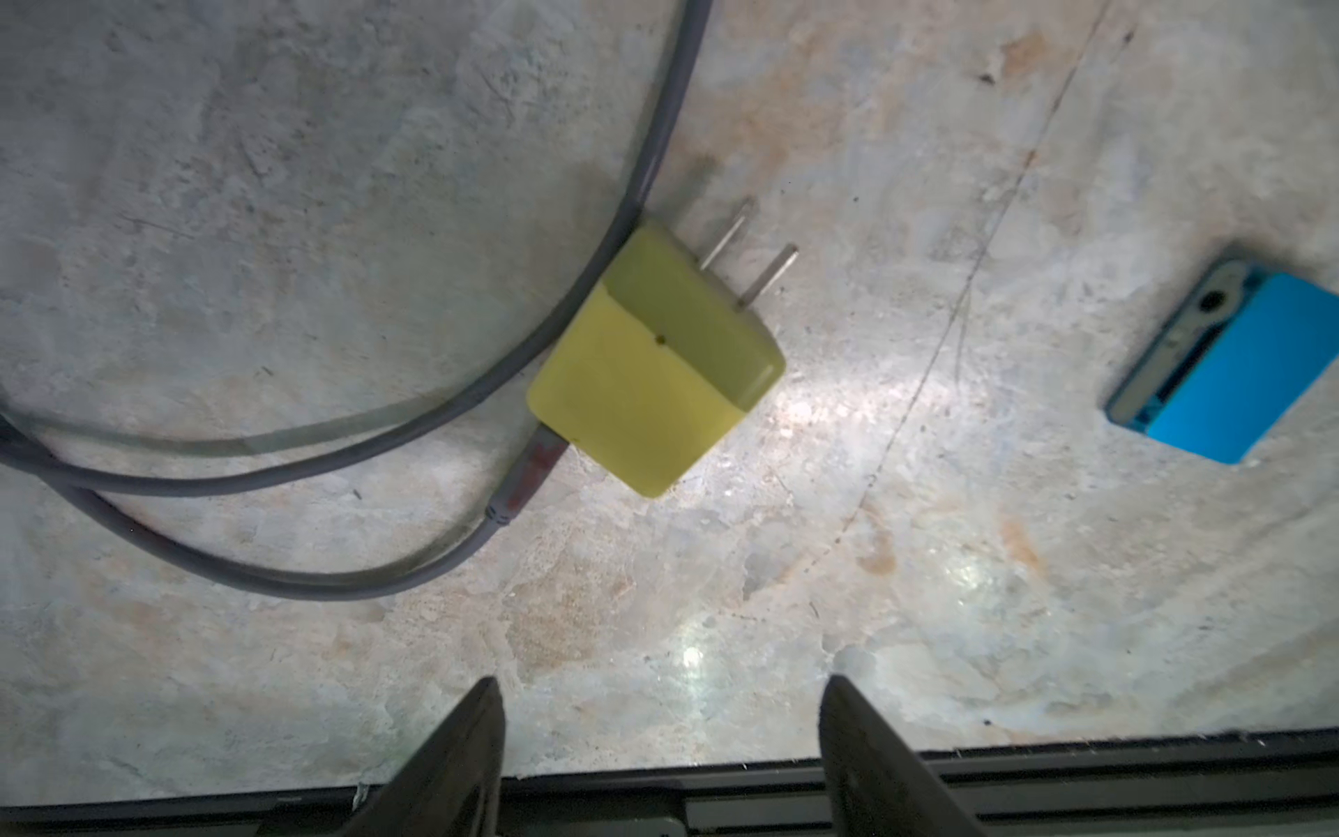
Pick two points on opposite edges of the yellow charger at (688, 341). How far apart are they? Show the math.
Actual size ≈ 4.0 cm
Edge pixels: (600, 277), (762, 396)
Size in pixels = √((762 - 600)² + (396 - 277)²) = 201 px
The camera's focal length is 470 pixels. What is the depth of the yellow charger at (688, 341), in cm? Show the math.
Distance from the camera = focal length × actual size / size in pixels = 470 × 4.0 / 201 = 9.4 cm
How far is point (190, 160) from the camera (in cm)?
10.7
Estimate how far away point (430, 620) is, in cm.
16.5
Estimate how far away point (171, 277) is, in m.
0.117
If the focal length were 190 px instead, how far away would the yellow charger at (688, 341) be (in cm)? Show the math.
Distance from the camera = focal length × actual size / size in pixels = 190 × 4.0 / 201 = 3.8 cm
